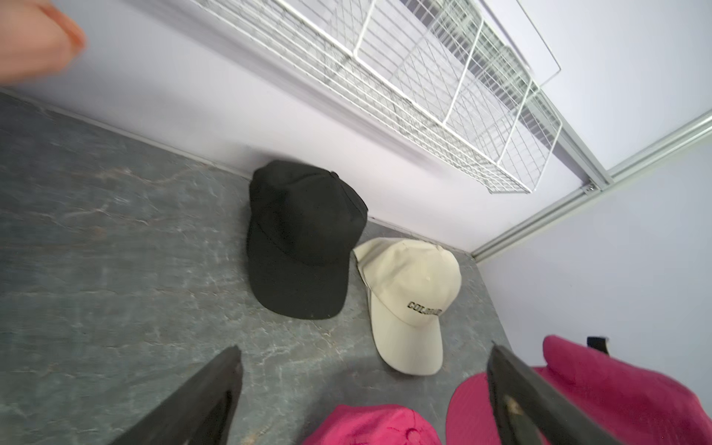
Determine the axial distance between the fingertips and the cream cap located at (408, 293). A rough figure will do. Spell it out.
=> twenty-eight centimetres
How far do I need to slide sideways to line up with the cream cap located at (408, 293)? A rough figure will do. Spell it out.
=> nine centimetres to the right
